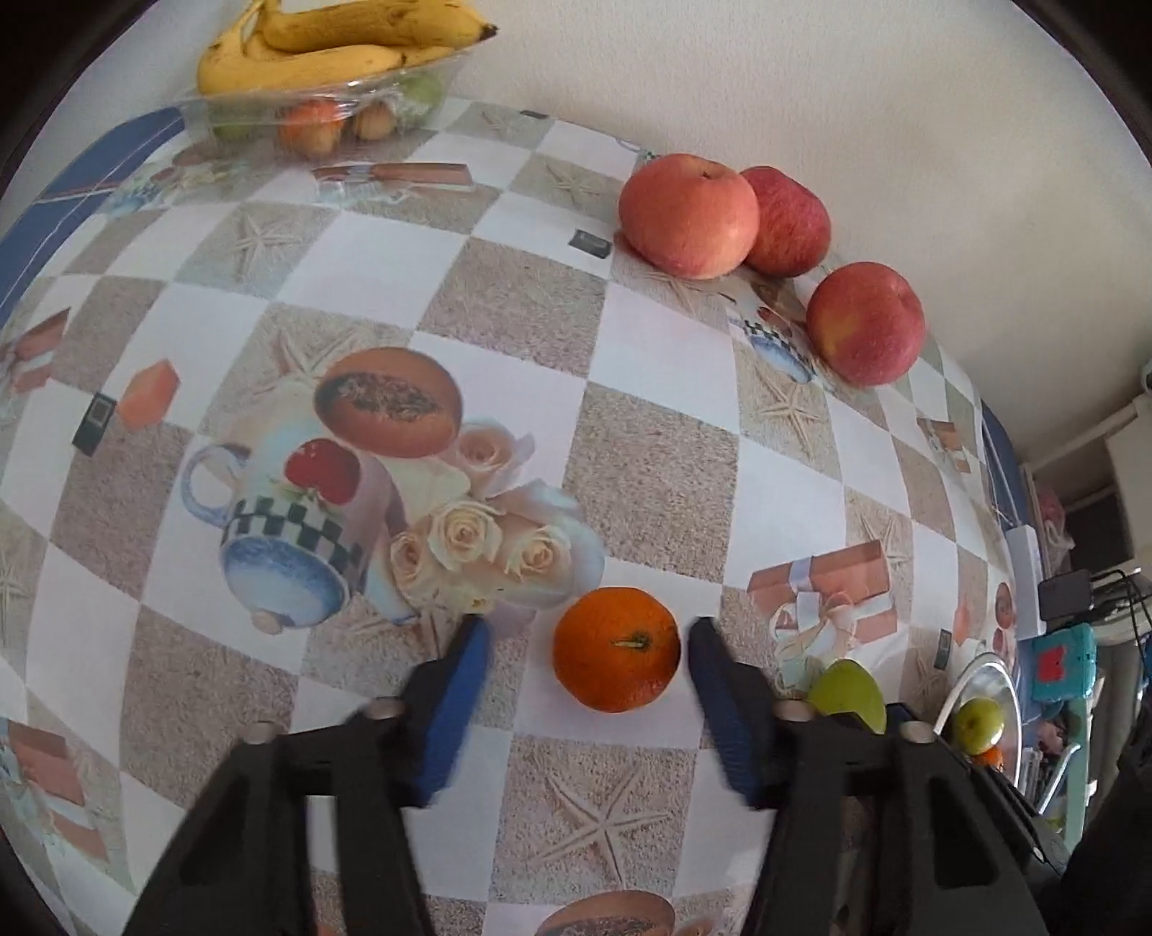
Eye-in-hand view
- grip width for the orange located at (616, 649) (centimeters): 3
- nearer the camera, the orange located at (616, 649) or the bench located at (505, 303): orange
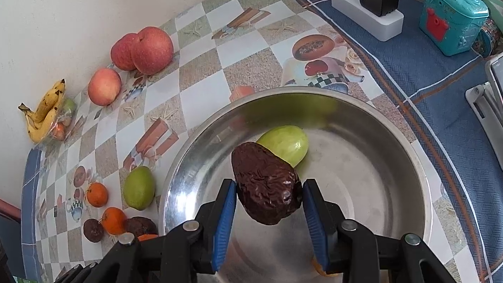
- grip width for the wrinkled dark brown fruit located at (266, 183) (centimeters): 3
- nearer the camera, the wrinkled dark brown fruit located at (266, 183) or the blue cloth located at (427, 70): wrinkled dark brown fruit
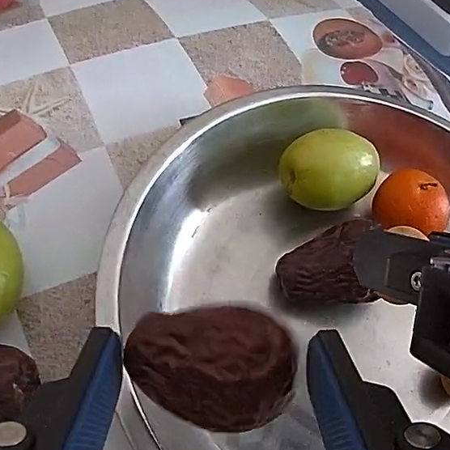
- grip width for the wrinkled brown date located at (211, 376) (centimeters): 4
